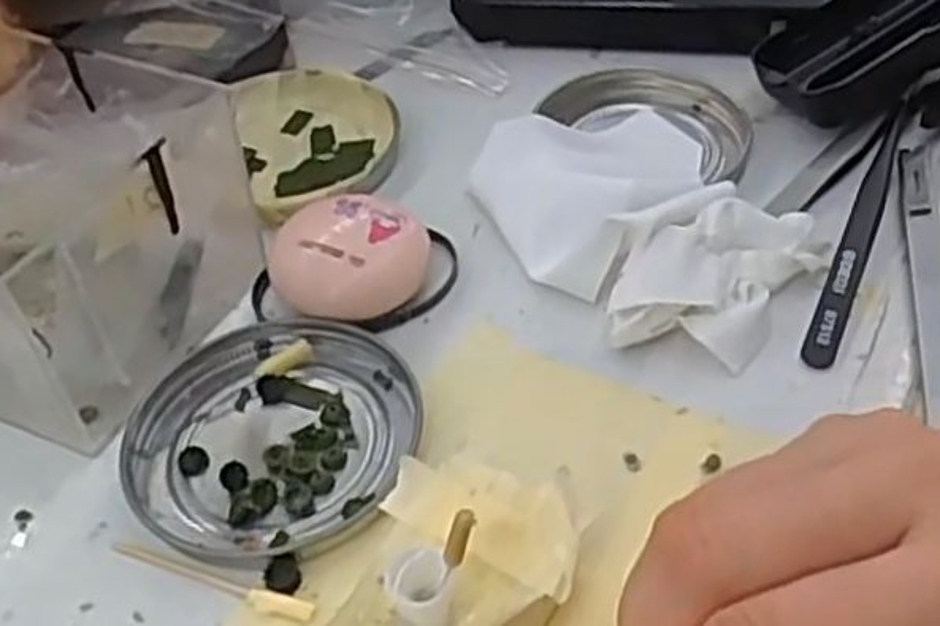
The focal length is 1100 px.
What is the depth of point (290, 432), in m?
0.305
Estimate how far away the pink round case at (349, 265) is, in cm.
34.6
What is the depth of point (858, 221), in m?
0.365
